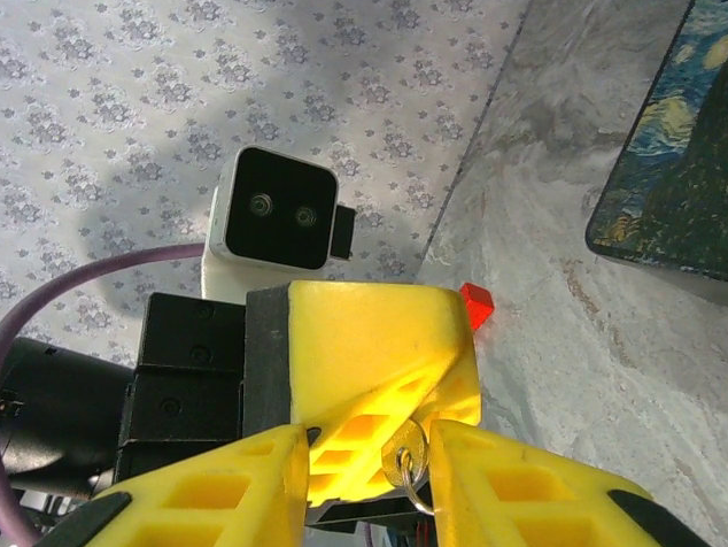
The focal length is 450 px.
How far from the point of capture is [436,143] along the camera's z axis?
2.297ft

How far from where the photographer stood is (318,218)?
176 mm

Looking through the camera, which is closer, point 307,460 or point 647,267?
point 307,460

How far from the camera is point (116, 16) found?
23.12 inches

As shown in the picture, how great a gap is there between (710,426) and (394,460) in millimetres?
214

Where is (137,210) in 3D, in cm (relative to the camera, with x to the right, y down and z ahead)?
(-32.4, -8.9, 63.8)

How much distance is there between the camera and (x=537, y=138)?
1.608ft

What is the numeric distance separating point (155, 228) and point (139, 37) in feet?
0.841

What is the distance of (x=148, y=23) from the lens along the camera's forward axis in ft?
1.954

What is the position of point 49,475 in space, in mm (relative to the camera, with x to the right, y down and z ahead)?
(-118, 76, 167)

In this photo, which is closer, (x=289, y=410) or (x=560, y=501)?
(x=560, y=501)

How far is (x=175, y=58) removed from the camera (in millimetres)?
609

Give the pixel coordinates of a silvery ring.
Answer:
(407, 467)

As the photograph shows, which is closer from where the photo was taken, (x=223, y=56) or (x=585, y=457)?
(x=585, y=457)

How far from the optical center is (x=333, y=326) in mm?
95

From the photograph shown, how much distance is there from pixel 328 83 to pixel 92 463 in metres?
0.599

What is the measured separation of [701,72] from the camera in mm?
202

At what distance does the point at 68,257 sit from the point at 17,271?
0.070m

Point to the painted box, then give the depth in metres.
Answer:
(673,170), 0.198 metres
